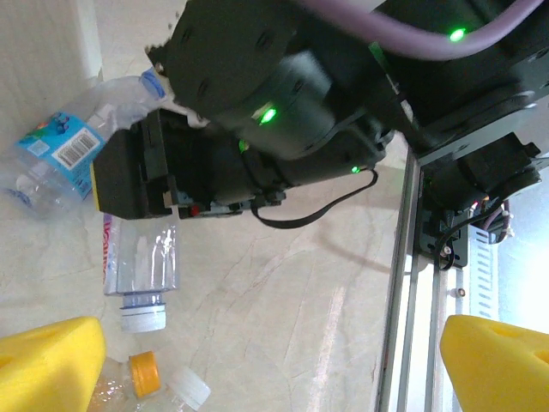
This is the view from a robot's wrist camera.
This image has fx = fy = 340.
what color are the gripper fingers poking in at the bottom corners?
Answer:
they're bright yellow.
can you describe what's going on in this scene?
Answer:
a black robot arm with small green lights reaches in from the upper right over a pale, marbled surface. a few clear plastic bottles are lying around on the left, and the camera's own gripper fingers show at the bottom corners.
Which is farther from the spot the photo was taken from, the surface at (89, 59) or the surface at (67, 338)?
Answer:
The surface at (89, 59).
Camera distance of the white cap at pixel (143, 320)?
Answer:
24.7 cm.
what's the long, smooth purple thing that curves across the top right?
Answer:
it looks like a cable or hose running along the robot arm.
